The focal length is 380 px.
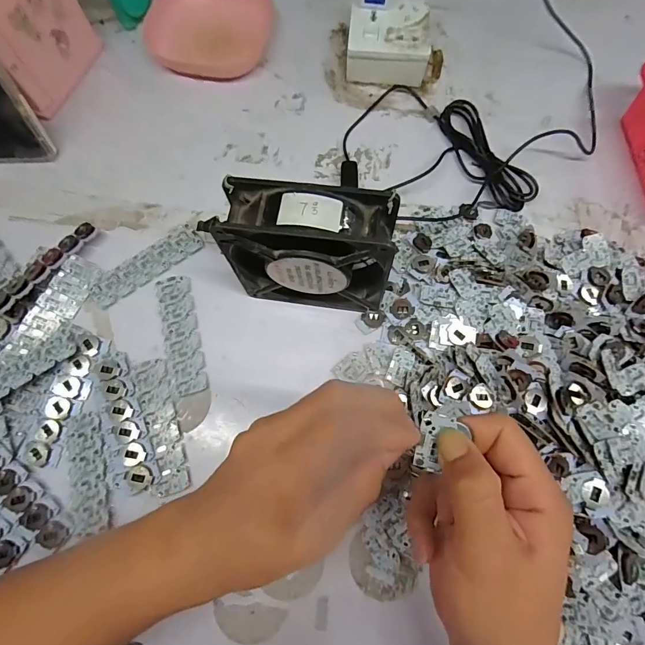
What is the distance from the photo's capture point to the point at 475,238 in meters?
0.358

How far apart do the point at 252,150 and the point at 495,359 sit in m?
0.318

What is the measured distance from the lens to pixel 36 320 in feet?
1.074

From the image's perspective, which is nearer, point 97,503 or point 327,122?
point 97,503

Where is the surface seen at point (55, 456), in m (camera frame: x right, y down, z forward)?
(-0.212, 0.106, 0.302)

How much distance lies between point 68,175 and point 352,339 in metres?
0.338

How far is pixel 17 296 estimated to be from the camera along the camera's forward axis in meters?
0.326

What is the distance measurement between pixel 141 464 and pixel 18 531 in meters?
0.095

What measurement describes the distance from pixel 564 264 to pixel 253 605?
0.378 metres

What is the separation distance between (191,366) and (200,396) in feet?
0.088

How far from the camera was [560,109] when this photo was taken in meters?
0.417

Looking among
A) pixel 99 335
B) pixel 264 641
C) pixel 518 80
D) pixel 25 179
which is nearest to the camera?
pixel 264 641

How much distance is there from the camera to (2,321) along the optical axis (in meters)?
0.327

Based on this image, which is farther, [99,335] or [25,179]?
[25,179]

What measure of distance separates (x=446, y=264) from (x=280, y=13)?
38.6 cm

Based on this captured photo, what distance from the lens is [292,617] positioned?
0.274m

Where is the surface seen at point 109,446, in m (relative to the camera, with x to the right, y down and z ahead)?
(-0.168, 0.098, 0.300)

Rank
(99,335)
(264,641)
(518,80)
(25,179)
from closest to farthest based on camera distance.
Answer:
(264,641) < (99,335) < (25,179) < (518,80)

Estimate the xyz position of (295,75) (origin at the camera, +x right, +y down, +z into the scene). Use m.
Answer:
(-0.032, -0.287, 0.436)

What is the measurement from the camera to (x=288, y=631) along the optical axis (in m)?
0.272

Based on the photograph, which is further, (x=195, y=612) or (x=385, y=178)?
(x=385, y=178)

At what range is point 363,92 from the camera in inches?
16.71

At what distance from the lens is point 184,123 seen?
0.421m
